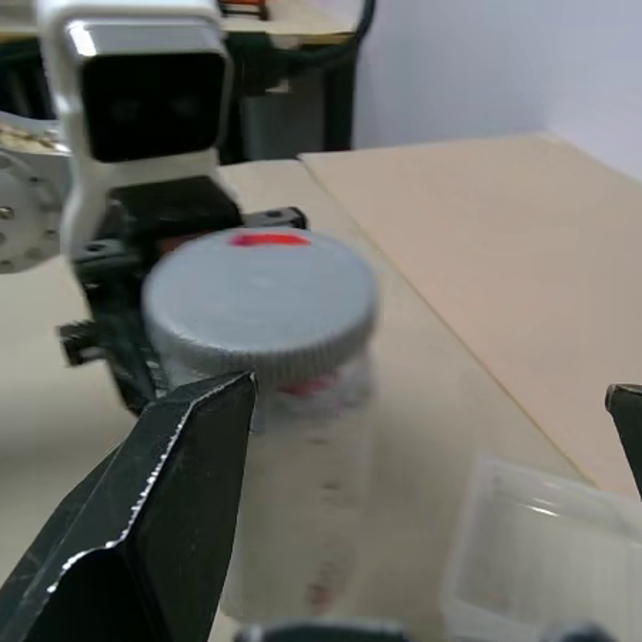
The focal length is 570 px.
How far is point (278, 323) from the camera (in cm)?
11.1
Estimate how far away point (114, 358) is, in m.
0.162
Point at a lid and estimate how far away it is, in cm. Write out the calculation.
Pixel: (277, 303)
Opposite edges: (143, 308), (377, 308)
Size in the image = 377 - 143 = 234 px
Real size ~ 4.9 cm
Depth = focal length * real size / size in the image = 570 * 4.9 / 234 = 11.9 cm
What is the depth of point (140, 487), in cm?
6.2
